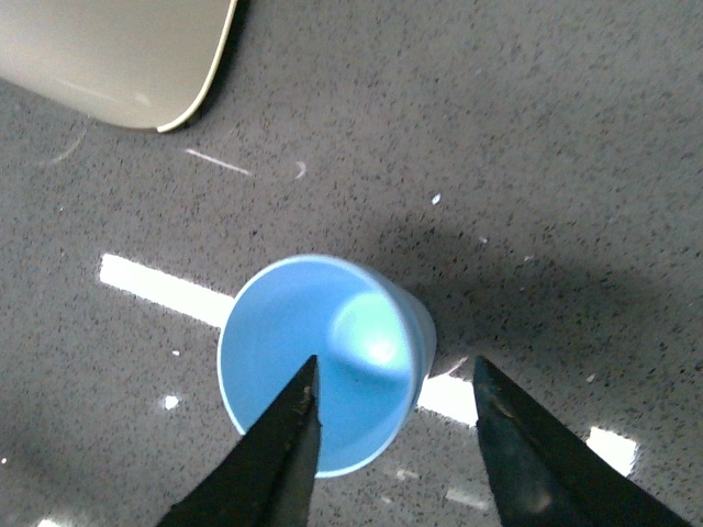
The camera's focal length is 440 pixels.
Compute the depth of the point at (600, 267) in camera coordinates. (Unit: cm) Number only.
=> 21
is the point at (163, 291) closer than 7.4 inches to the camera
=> nope
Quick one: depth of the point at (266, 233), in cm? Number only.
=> 28
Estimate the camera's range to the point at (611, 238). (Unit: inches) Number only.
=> 8
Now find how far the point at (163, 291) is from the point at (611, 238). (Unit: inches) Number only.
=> 11
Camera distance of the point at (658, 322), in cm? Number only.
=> 20
